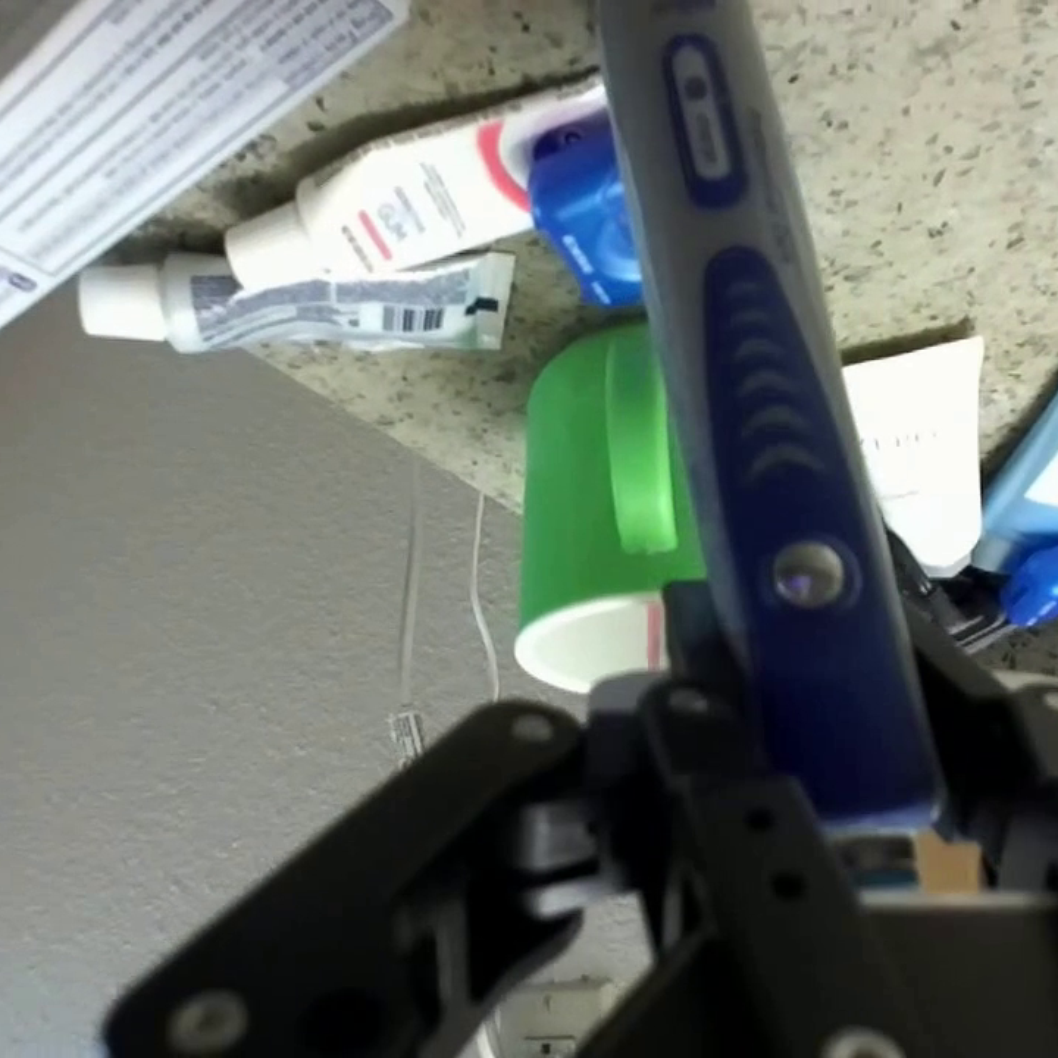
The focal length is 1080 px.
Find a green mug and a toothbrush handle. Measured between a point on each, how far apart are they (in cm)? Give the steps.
Green mug: pixel (613, 545), depth ≈ 24.2 cm
Toothbrush handle: pixel (808, 612), depth ≈ 13.5 cm
Gap across the image ≈ 2.3 cm
Depth gap = 24.2 - 13.5 = 10.7 cm
Straight-line distance = sqrt(gap across the image^2 + depth gap^2) = sqrt(2.3^2 + 10.7^2) = 10.9 cm
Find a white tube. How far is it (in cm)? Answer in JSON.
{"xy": [418, 200], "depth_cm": 22.6}
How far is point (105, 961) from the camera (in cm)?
77.5
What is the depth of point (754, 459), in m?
0.142
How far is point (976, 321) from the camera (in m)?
0.284
